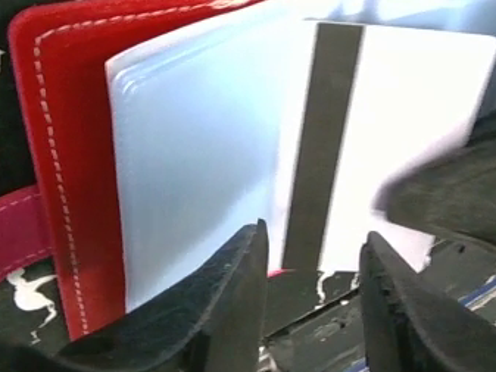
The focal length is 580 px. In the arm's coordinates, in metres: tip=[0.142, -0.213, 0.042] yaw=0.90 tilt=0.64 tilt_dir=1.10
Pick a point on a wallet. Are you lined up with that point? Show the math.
Wallet: at (90, 213)
Going straight down, the gripper lands at: (265, 185)
Error right in the picture ≈ -0.045 m
Error up in the picture ≈ 0.017 m (measured in the arm's xy plane; from this camera angle, the point appears below the landing spot)
Picture right, in the arm's axes = (cos(yaw), sin(yaw)) = (cos(0.90), sin(0.90)) = (0.622, 0.783)
Picture up, in the arm's axes = (-sin(yaw), cos(yaw)) = (-0.783, 0.622)
Move = error right × picture right + error up × picture up = -0.045 × (0.622, 0.783) + 0.017 × (-0.783, 0.622) = (-0.041, -0.025) m
Target = tip + move = (0.142, -0.213) + (-0.041, -0.025) = (0.101, -0.238) m
Length of the move = √((-0.041)² + (-0.025)²) = 0.048 m
Lined up (within 0.02 m)? 0.048 ≥ 0.02, so no
